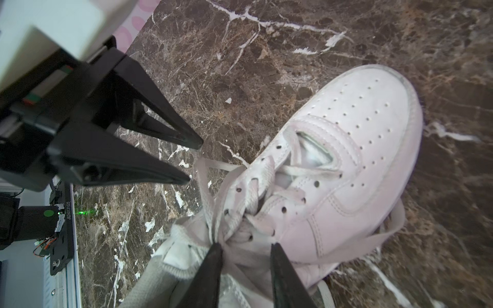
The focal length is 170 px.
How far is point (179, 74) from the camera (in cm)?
31.5
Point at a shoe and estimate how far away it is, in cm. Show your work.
Location: (315, 194)
Edges: (170, 274), (422, 124)
Size in pixels = sqrt((422 - 170)**2 + (274 - 124)**2) = 293 px
Actual size ~ 18.0 cm
Depth = focal length * actual size / size in pixels = 170 * 18.0 / 293 = 10.4 cm
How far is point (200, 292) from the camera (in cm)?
6.3
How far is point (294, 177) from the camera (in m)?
0.109
